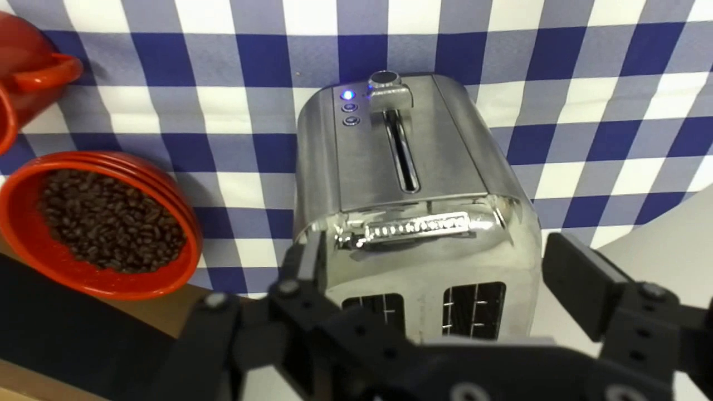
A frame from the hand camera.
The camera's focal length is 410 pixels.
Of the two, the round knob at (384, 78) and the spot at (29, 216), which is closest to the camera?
round knob at (384, 78)

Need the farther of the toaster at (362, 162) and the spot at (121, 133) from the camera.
spot at (121, 133)

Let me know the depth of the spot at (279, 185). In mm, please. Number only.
402

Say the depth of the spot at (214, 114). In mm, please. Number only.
358

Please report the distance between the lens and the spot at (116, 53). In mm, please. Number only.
326

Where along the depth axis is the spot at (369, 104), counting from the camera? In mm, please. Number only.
293

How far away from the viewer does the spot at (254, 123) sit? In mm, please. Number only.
364

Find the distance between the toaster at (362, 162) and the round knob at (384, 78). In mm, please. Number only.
83

